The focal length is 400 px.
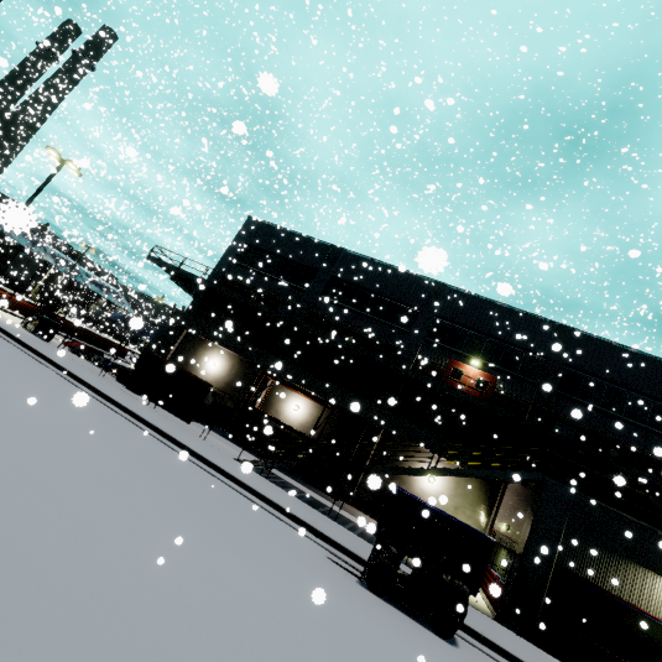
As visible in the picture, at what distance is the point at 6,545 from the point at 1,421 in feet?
15.4

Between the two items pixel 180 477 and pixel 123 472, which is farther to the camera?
pixel 180 477

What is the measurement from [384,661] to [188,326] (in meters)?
24.4

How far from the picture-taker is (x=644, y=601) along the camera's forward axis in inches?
511

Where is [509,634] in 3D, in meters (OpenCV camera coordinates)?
(5.42, 9.13, 12.47)

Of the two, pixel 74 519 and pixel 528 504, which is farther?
pixel 528 504

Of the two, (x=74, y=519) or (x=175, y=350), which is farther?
(x=175, y=350)

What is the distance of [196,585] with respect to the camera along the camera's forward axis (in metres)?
6.21

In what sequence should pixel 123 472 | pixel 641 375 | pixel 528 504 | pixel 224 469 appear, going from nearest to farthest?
pixel 123 472, pixel 224 469, pixel 528 504, pixel 641 375

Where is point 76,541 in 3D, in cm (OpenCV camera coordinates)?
(-348, 286, 567)

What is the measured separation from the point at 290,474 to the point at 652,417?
20.1 metres

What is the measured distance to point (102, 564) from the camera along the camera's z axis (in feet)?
18.0

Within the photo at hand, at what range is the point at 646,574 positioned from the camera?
13189 mm

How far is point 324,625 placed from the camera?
7.19 metres

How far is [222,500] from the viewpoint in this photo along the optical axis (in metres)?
11.2

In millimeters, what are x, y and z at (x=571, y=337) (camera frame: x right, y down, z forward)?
(14485, 310, 23642)

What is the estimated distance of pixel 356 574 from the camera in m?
10.8

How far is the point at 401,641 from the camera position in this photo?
27.3 feet

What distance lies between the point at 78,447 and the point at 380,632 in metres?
7.58

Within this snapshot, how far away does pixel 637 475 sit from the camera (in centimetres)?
1809

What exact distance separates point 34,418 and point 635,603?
18297 millimetres

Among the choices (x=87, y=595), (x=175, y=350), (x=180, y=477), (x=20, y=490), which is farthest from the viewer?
(x=175, y=350)

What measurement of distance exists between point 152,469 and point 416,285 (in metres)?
20.7
